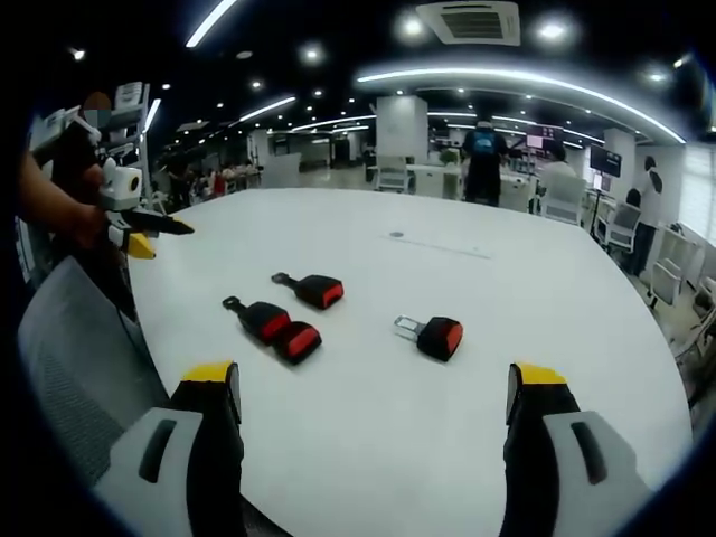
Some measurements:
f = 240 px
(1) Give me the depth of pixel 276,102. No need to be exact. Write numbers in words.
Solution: four hundred seventy centimetres
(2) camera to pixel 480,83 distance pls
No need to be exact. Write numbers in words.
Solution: three hundred twenty-three centimetres
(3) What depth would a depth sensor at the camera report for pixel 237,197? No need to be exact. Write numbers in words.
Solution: one hundred fifty-one centimetres
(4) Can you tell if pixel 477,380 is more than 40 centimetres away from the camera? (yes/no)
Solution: no
